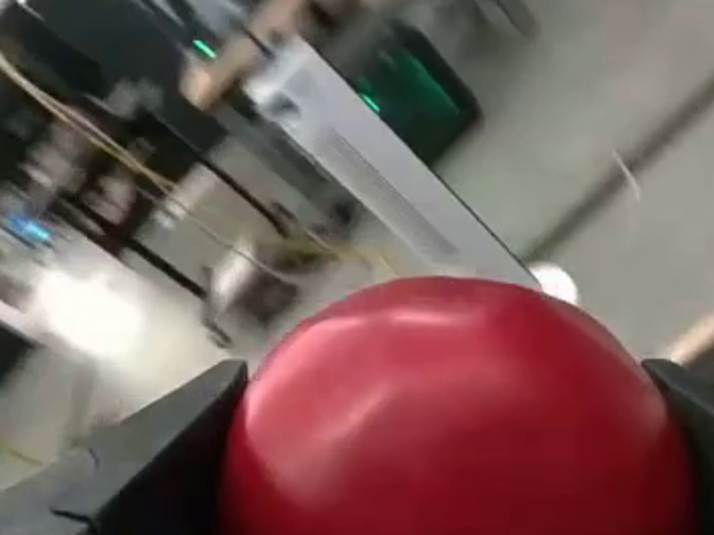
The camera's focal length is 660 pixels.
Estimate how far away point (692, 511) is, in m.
0.084
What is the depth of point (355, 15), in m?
2.816
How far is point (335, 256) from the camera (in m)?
2.854
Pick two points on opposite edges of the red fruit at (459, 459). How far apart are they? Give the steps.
Real size ~ 5.9 cm
Endpoints: (226, 459), (686, 459)
Apparent size = 686 - 226 = 460 px
